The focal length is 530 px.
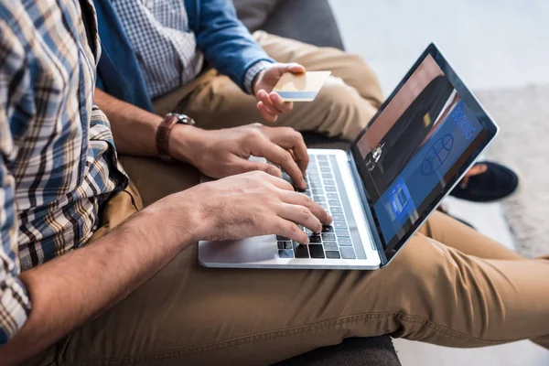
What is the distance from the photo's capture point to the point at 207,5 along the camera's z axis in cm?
124

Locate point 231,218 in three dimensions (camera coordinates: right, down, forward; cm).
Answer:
(-6, 5, 75)

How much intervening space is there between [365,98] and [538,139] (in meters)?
0.88

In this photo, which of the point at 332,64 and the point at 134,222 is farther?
the point at 332,64

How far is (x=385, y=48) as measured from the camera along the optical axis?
244cm

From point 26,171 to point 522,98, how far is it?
6.51ft

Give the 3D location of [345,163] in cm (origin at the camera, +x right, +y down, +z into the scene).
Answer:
(14, -4, 106)

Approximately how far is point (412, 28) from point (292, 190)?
2008mm

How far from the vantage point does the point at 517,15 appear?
8.75 feet

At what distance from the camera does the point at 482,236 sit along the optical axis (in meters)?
1.13

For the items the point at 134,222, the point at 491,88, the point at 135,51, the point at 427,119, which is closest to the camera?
the point at 134,222

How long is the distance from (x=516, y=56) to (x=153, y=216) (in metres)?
2.16

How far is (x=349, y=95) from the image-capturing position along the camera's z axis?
4.03ft

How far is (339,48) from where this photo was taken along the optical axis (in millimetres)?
1514

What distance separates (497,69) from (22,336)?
7.21ft

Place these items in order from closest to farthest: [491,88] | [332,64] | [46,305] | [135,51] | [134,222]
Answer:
[46,305] → [134,222] → [135,51] → [332,64] → [491,88]

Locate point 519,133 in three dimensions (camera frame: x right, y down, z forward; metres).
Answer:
(0.88, -0.18, 1.92)

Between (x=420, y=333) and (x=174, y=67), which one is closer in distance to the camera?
(x=420, y=333)

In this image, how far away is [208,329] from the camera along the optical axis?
0.74 m

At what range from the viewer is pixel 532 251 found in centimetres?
151

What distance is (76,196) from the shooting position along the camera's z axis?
71cm

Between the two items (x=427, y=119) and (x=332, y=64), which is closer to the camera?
(x=427, y=119)

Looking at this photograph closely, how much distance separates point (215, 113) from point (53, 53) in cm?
64
